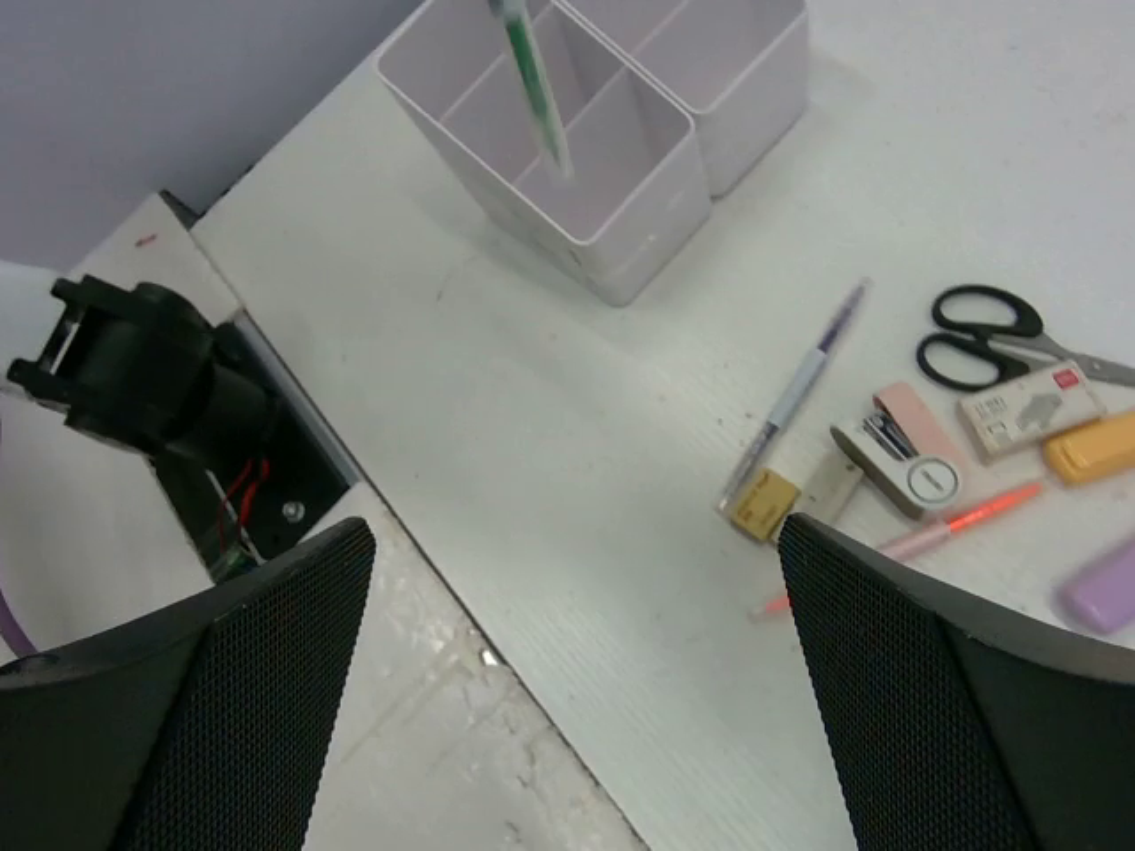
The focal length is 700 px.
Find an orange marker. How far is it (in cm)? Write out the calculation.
Position in the image: (1091, 444)
Edges: (1085, 425), (1102, 477)
Span in pixels = √((1102 − 1085)² + (477 − 425)²) = 55 px
Real span ≈ 2.4 cm
Distance from the camera = focal length × real span ÷ span in pixels = 700 × 2.4 ÷ 55 = 30.5 cm
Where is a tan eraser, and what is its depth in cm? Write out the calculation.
Position in the image: (767, 504)
Edges: (747, 535), (782, 477)
Span in pixels = √((782 − 747)² + (535 − 477)²) = 68 px
Real span ≈ 3.4 cm
Distance from the camera = focal length × real span ÷ span in pixels = 700 × 3.4 ÷ 68 = 35.0 cm
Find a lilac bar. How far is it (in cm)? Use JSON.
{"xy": [1107, 587], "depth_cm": 28.6}
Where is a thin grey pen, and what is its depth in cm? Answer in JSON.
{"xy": [798, 387], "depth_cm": 36.9}
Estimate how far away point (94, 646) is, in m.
0.082
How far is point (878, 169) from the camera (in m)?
0.407
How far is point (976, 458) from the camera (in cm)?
33.5
